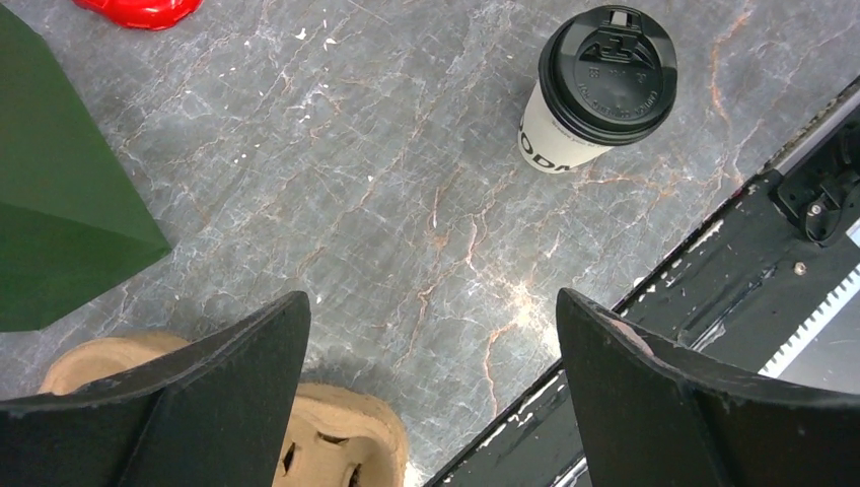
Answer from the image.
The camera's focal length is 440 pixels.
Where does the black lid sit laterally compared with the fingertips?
Right 4.3 inches
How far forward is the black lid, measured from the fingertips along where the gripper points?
About 6.9 inches
